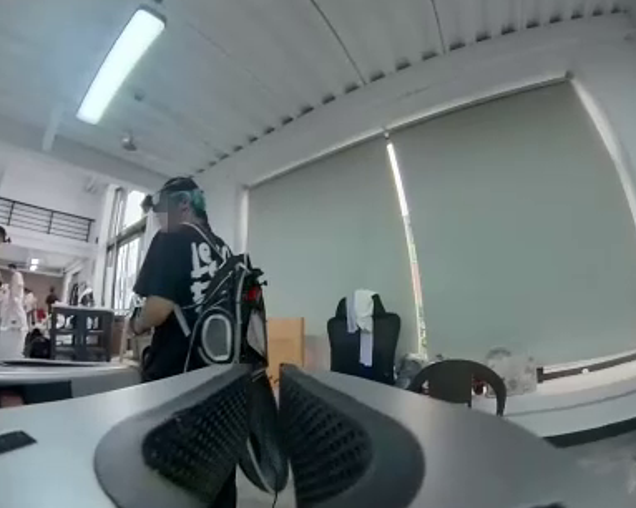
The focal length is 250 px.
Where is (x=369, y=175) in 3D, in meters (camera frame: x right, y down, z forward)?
(0.540, -0.795, 2.538)

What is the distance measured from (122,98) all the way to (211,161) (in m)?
1.55

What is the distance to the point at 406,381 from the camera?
68.48 inches

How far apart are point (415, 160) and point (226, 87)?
76.89 inches

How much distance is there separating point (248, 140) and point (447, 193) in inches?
92.01

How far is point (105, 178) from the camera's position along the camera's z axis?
2.57m

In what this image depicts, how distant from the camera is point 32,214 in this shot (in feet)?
10.93

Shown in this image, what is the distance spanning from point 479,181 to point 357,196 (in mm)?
1133

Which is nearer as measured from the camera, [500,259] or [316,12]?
[316,12]

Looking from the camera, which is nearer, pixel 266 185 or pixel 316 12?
pixel 316 12

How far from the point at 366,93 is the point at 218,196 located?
89.52 inches

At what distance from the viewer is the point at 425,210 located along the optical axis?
2.24 meters

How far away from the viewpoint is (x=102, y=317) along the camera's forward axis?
289.0cm

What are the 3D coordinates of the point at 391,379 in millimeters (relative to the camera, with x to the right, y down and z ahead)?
(552, 905, 1766)

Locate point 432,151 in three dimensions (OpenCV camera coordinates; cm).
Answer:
(110.4, -93.8, 225.4)

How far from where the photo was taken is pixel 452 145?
2.17 meters

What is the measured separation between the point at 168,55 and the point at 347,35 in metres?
1.53

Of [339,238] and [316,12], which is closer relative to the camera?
[316,12]

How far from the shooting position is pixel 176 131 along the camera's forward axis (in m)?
2.49

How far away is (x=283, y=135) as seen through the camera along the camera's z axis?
9.007 feet

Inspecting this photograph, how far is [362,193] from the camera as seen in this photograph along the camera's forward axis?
2.55m
